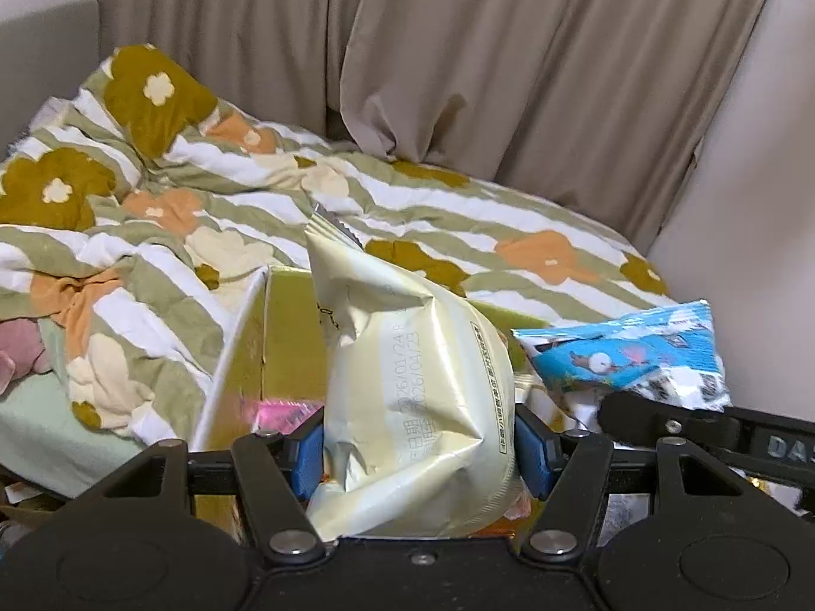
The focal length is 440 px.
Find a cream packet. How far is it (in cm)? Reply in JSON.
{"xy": [414, 377], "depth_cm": 11.5}
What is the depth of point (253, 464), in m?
0.085
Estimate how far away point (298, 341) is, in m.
0.347
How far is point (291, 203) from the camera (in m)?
0.917
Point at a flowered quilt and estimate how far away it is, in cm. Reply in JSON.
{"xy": [408, 211], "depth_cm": 106.4}
